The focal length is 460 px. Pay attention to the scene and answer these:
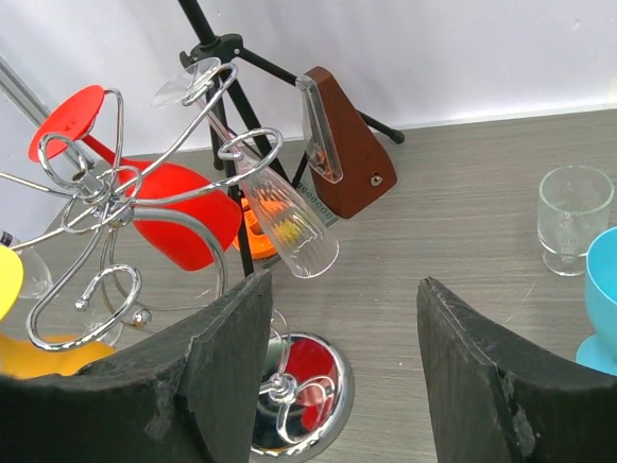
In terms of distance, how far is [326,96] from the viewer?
570 mm

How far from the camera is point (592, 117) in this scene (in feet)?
2.096

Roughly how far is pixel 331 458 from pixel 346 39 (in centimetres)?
58.1

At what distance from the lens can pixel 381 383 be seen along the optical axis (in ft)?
1.621

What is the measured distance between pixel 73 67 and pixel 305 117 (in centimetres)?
53.6

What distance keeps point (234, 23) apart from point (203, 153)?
0.273m

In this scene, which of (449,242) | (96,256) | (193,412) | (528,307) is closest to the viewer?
(193,412)

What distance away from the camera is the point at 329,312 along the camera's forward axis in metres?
0.578

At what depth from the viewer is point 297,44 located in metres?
0.733

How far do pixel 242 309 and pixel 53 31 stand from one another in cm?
92.0

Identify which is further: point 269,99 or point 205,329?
point 269,99

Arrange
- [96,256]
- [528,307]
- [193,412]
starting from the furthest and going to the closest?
1. [96,256]
2. [528,307]
3. [193,412]

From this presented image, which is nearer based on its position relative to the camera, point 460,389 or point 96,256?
point 460,389

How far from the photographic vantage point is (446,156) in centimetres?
68.8

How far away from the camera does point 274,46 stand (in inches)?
29.38

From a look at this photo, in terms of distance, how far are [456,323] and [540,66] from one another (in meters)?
0.689

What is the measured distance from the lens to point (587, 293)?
1.103ft

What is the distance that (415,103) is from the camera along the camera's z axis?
29.72 inches

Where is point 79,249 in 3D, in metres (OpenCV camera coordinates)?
(-0.405, 0.031, 0.853)

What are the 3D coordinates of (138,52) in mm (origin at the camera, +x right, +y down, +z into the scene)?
(-294, -312, 828)

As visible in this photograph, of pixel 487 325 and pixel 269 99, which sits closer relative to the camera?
pixel 487 325

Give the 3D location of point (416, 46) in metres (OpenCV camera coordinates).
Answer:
(0.165, -0.280, 0.680)

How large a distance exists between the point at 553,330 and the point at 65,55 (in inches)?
36.21
